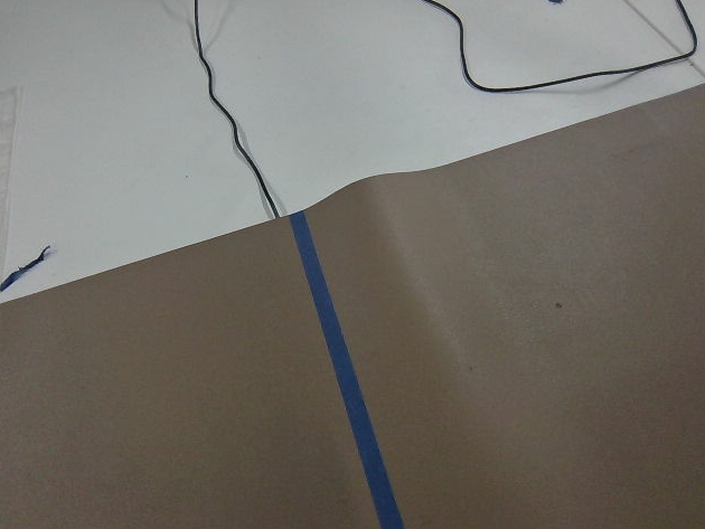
How far are the spot at pixel x=385, y=408 and the spot at pixel x=413, y=256 from each other, in m?
Answer: 0.092 meters.
Can you tell me whether the spot at pixel x=247, y=233 or the spot at pixel x=385, y=408 is closer to the camera?
Answer: The spot at pixel x=385, y=408.
Check whether the spot at pixel x=36, y=91 lies at a greater depth than the spot at pixel x=275, y=270. Yes or no?
Answer: Yes.
How far does the spot at pixel x=188, y=158 lie from the point of view of this shot, in m?
Answer: 0.527 meters.
depth of the spot at pixel x=362, y=44
Use m.
Answer: 0.587 meters.
I'd like the distance from the camera to the spot at pixel x=413, y=256. Use m.
Answer: 0.309 meters.
